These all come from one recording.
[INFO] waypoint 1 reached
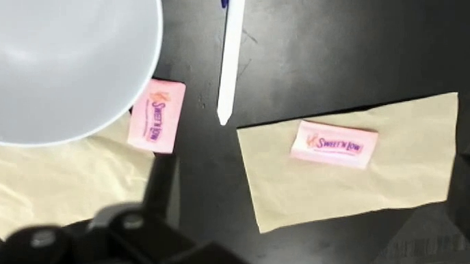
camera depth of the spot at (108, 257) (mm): 112
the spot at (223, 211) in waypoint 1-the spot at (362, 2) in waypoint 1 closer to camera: spot at (362, 2) in waypoint 1
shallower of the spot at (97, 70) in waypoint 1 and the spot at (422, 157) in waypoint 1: spot at (97, 70) in waypoint 1
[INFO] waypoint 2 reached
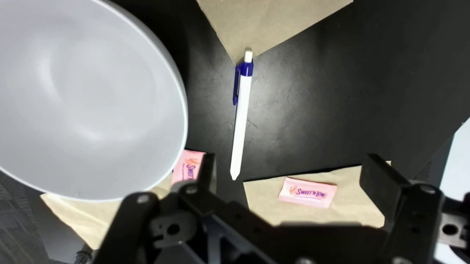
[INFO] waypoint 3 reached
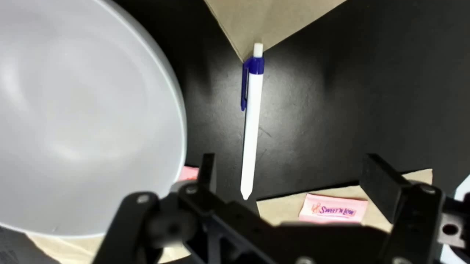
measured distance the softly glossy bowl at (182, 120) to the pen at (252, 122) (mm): 73
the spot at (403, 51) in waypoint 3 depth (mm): 194
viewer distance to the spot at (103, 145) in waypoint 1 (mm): 384
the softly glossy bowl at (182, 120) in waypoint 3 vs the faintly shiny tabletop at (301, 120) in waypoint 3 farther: faintly shiny tabletop
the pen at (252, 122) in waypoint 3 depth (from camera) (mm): 201
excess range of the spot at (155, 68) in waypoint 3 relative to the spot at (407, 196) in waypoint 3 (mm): 36
